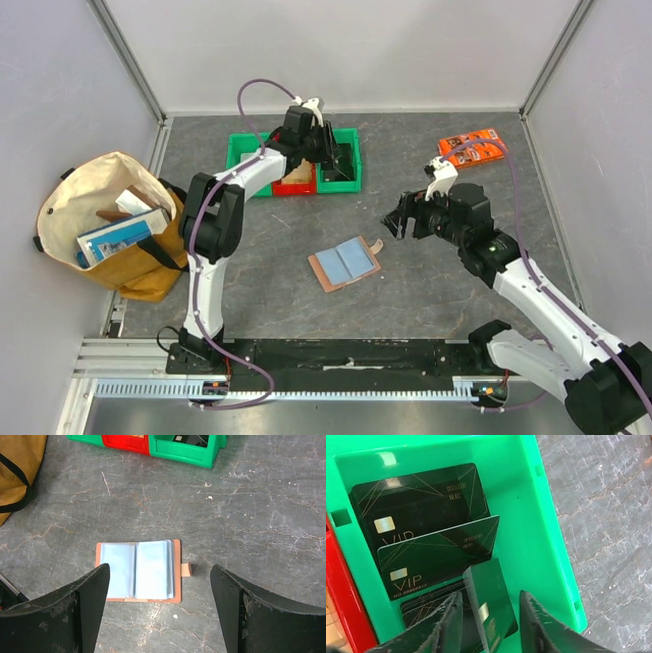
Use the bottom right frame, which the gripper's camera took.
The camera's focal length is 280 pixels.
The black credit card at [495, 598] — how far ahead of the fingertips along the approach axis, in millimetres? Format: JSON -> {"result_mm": 39}
